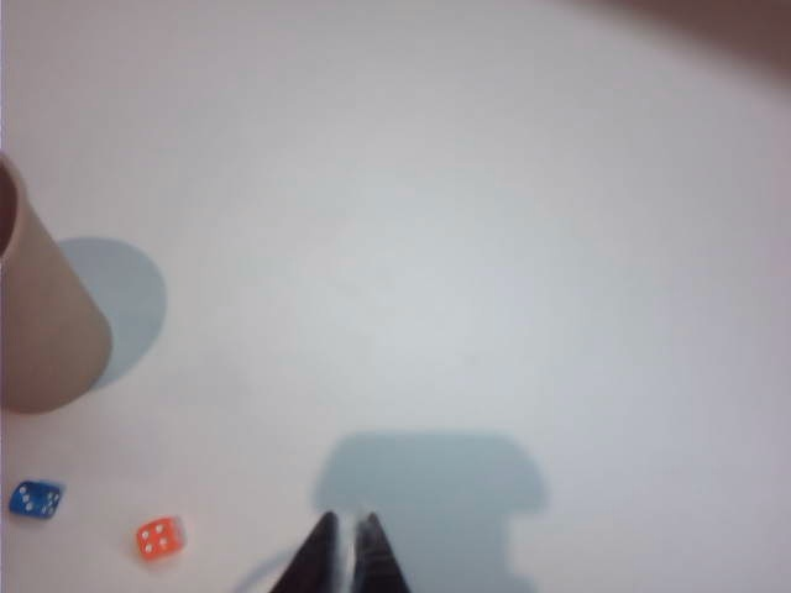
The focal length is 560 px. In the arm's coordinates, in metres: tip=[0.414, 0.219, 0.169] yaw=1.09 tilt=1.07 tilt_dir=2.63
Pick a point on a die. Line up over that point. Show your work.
Die: pixel (33, 499)
Where the gripper would land: (359, 570)
Offset right in the picture ~ -0.119 m
Offset up in the picture ~ 0.018 m
Picture right, in the arm's axes = (cos(yaw), sin(yaw)) = (cos(1.09), sin(1.09)) = (0.462, 0.887)
Picture up, in the arm's axes = (-sin(yaw), cos(yaw)) = (-0.887, 0.462)
Move = offset right * picture right + offset up * picture up = -0.119 * (0.462, 0.887) + 0.018 * (-0.887, 0.462) = (-0.071, -0.097) m
Target = tip + move = (0.414, 0.219) + (-0.071, -0.097) = (0.343, 0.122) m
Distance to move = sqrt((-0.071)**2 + (-0.097)**2) = 0.120 m
Lined up before the move (within 0.02 m)? 0.120 >= 0.02, so no
